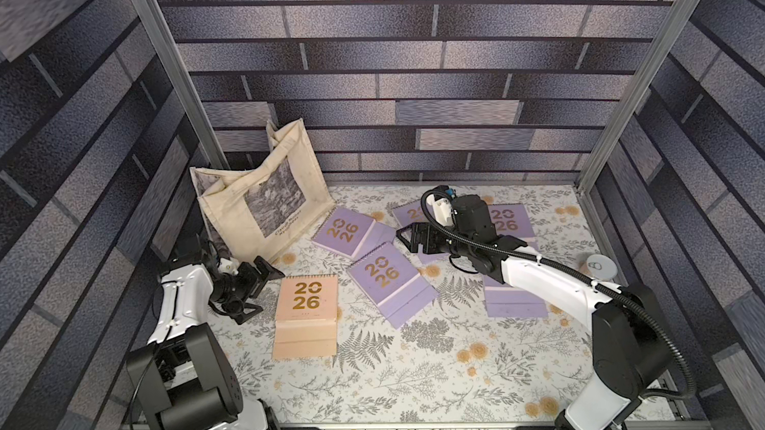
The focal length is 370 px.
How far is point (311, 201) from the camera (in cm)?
111.1
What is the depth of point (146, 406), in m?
0.423
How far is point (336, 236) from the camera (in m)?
1.087
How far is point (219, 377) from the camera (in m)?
0.446
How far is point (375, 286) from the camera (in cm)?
98.1
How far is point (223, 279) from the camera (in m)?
0.724
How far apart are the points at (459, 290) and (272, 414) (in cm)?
53.0
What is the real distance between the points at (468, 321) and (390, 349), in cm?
20.9
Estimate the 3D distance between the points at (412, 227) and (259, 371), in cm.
49.0
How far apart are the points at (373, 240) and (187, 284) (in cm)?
59.3
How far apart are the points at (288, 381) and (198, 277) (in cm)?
39.0
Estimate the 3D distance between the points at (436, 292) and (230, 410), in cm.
62.1
